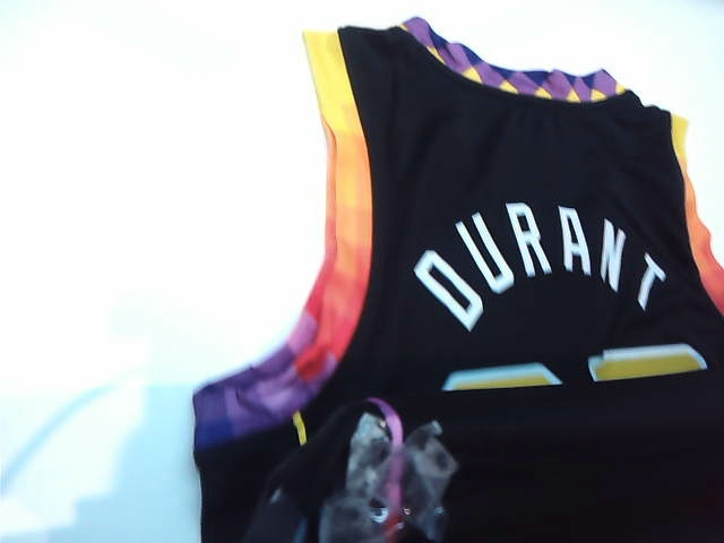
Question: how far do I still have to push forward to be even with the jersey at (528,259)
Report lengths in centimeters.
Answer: 20.6 cm.

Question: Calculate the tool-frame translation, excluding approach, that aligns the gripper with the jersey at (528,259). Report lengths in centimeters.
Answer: Right: 10.0 cm / down: 6.1 cm.

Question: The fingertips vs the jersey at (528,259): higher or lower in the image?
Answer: Lower.

